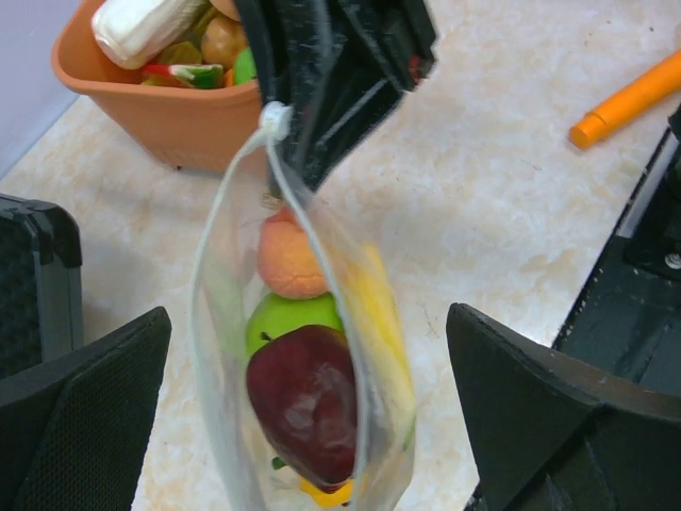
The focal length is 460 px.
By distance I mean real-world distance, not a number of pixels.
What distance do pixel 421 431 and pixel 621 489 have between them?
0.34m

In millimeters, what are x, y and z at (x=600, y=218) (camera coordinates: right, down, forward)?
(241, -34, 441)

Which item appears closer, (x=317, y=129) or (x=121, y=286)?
(x=317, y=129)

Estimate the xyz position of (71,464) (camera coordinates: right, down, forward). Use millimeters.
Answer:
(-50, 39, 82)

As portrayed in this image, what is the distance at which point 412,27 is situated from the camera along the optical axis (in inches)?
7.55

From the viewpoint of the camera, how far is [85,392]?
3.37 inches

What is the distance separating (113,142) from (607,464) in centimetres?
66.7

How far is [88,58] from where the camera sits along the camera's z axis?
468 millimetres

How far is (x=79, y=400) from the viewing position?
0.275ft

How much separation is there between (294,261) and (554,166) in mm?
343

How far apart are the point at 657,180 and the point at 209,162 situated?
17.43 inches

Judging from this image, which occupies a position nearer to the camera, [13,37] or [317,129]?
[317,129]

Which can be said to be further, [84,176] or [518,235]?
[84,176]

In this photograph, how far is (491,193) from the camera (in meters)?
0.47

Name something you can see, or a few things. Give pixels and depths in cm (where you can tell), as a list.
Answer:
- green apple (286, 317)
- dark red apple (303, 399): 22.4 cm
- black base rail (671, 299): 39.5 cm

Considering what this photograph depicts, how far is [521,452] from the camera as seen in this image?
9.7cm

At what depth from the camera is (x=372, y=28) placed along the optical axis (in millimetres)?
183

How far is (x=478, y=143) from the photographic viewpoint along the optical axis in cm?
50.0
